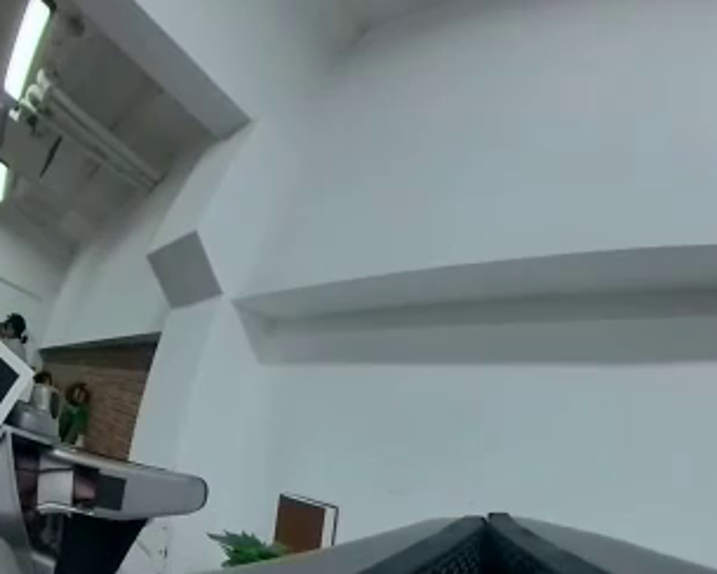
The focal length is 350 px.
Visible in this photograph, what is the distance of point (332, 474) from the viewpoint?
79.0 cm

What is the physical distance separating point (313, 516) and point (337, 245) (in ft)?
2.044

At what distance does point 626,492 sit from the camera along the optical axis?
0.401 m

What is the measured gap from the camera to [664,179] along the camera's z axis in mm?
465

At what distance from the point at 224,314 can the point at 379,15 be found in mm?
1686

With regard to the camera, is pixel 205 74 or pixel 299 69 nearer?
pixel 205 74

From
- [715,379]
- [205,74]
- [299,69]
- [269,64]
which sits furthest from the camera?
[299,69]

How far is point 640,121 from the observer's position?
554 mm

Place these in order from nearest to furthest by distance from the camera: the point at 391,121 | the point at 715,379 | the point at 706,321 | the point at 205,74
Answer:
the point at 715,379, the point at 706,321, the point at 391,121, the point at 205,74

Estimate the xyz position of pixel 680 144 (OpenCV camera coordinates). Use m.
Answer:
(0.569, -0.302, 0.474)

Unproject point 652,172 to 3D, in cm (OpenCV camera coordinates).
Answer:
(50.1, -23.0, 48.6)

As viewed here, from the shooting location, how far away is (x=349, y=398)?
85.8 centimetres

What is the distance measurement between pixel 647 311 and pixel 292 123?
1.364 metres

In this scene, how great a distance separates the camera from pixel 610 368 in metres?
0.515

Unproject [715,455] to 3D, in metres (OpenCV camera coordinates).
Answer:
(0.549, 0.262, 0.331)

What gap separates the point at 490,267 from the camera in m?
0.620

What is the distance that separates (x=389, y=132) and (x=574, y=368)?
2.740 ft

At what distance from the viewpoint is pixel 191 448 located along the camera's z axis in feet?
3.021

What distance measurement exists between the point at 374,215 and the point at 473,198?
0.828ft

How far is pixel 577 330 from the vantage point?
1.926ft

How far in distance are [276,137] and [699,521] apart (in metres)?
1.569

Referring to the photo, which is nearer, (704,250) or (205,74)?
(704,250)

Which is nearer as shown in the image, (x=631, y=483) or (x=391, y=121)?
(x=631, y=483)
